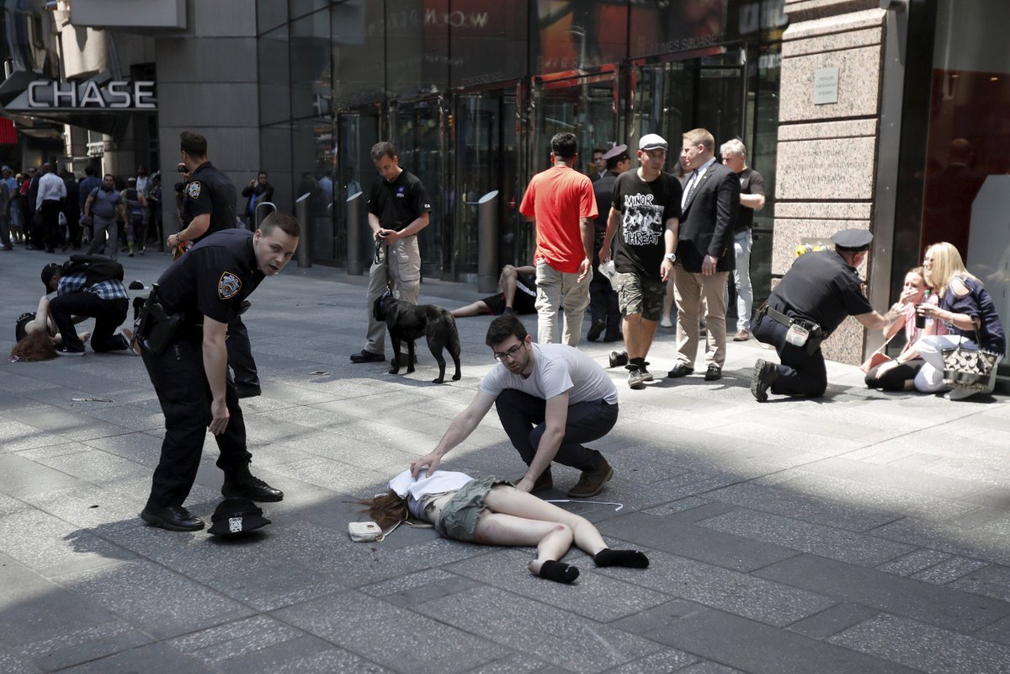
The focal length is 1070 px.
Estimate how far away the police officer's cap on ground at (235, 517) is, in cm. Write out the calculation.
Edge pixels: (210, 522), (271, 522)
Real size ≈ 26.1 cm
Size in pixels = 271 − 210 = 61 px
Distance from the camera = focal length × real size ÷ size in pixels = 1070 × 26.1 ÷ 61 = 457.8 cm
